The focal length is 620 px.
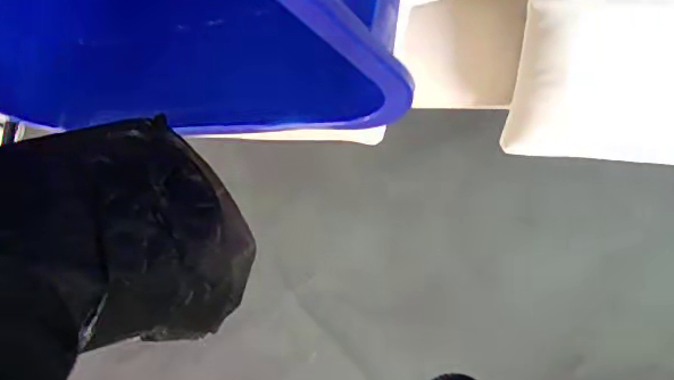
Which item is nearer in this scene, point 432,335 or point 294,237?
point 432,335

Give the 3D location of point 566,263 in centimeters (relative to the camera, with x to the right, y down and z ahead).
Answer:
(19.9, 6.7, 56.7)

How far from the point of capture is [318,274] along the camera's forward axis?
0.67 meters

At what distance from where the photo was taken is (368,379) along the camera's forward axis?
0.62 metres

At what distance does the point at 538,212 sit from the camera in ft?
1.94

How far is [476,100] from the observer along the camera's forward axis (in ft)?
2.10

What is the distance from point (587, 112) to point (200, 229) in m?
0.48

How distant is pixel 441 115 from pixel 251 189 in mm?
237

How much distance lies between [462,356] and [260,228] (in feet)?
0.90

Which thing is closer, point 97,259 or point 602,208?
point 97,259

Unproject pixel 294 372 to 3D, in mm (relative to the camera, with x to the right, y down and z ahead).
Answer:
(-46, 198, 654)

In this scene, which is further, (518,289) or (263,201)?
(263,201)

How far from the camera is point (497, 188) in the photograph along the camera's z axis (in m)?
0.61

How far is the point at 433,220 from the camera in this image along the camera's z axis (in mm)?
633

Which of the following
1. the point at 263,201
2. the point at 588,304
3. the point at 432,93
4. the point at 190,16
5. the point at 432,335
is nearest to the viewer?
the point at 190,16

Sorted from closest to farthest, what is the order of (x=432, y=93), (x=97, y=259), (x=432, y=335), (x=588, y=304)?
(x=97, y=259), (x=588, y=304), (x=432, y=335), (x=432, y=93)

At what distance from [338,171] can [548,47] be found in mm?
232

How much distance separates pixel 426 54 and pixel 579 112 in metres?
0.17

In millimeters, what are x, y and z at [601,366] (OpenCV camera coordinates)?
(218, 148, 525)

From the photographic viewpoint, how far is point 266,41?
0.891 ft

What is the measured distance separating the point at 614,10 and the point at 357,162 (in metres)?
0.27

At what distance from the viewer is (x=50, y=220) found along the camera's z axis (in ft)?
0.54

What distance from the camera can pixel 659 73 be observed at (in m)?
0.57
